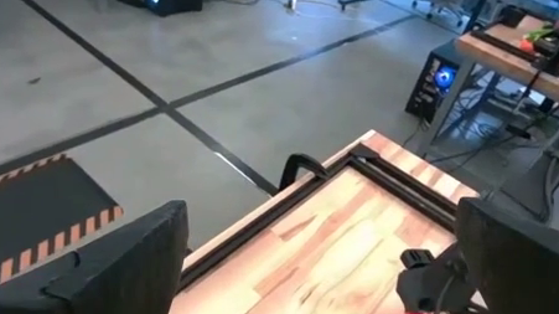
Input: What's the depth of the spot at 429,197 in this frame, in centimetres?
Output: The depth is 93.6 cm.
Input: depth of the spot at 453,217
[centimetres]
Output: It's roughly 89.6 cm from the lens.
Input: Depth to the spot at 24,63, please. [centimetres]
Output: Around 263.4 cm.
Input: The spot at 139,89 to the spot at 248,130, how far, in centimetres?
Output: Straight line: 79.6 cm.
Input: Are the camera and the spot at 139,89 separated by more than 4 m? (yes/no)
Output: No
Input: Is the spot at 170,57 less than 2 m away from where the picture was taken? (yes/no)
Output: No
